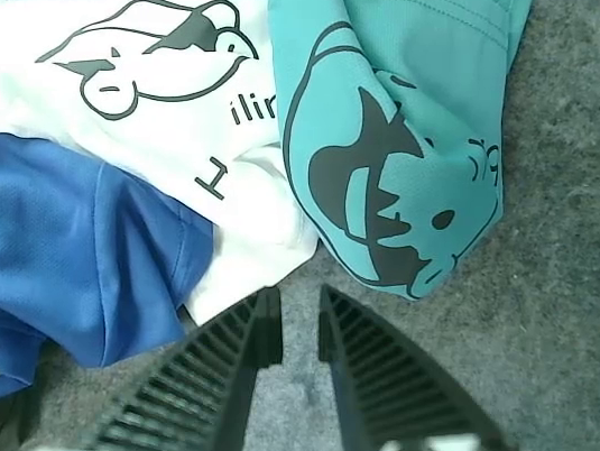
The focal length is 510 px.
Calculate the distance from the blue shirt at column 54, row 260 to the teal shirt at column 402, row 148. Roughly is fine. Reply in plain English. The blue shirt at column 54, row 260 and the teal shirt at column 402, row 148 are 166 mm apart.
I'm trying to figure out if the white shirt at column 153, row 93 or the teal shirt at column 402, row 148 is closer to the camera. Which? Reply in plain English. Of the teal shirt at column 402, row 148 and the white shirt at column 153, row 93, the one nearer the lens is the teal shirt.
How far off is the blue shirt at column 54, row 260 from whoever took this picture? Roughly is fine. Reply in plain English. The estimated depth of the blue shirt at column 54, row 260 from the camera is 237 mm.
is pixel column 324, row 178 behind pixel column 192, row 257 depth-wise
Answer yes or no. no
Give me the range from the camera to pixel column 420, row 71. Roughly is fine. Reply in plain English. Pixel column 420, row 71 lies at roughly 208 mm from the camera.
